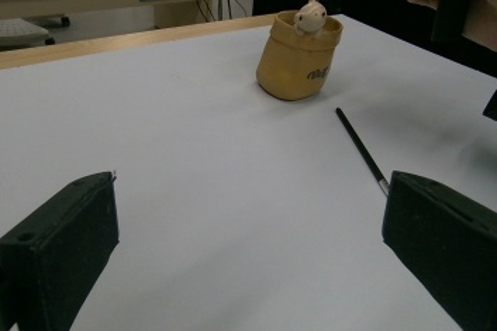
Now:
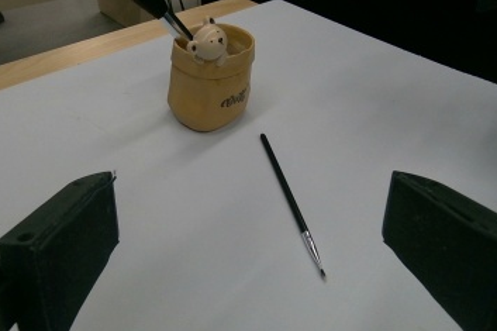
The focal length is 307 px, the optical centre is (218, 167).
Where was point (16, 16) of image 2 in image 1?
[80, 22]
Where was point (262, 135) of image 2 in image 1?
[338, 109]
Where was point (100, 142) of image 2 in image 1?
[198, 97]
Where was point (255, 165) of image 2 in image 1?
[333, 130]
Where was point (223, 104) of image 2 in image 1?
[309, 76]
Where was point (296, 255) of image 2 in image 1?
[375, 197]
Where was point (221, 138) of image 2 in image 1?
[301, 107]
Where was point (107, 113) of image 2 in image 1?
[201, 78]
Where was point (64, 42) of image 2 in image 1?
hidden
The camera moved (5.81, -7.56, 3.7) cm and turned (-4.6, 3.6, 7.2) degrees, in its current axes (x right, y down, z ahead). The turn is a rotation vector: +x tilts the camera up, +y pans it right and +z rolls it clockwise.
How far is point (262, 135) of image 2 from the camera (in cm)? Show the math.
Same point in image 1: (338, 109)
Lens distortion: small
Corrected for the turn = (338, 109) rotated by (4.6, -3.6, -7.2) degrees = (309, 71)
Parallax in y = 71 − 135 = -64 px
Pixels from centre = 71 − 167 = -96 px
Depth = (focal length × move down − pixels from centre × move ahead) / parallax = (307 × (-7.56) − (-96) × 3.7) / (-64) = (-2320.92 − (-355.2)) / (-64) = -1965.72 / (-64) = 30.7 cm
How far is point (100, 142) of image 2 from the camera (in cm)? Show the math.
Same point in image 1: (198, 97)
Lens distortion: small
Corrected for the turn = (198, 97) rotated by (4.6, -3.6, -7.2) degrees = (167, 74)
Parallax in y = 74 − 142 = -68 px
Pixels from centre = 74 − 167 = -93 px
Depth = (focal length × move down − pixels from centre × move ahead) / parallax = (307 × (-7.56) − (-93) × 3.7) / (-68) = (-2320.92 − (-344.1)) / (-68) = -1976.82 / (-68) = 29.1 cm
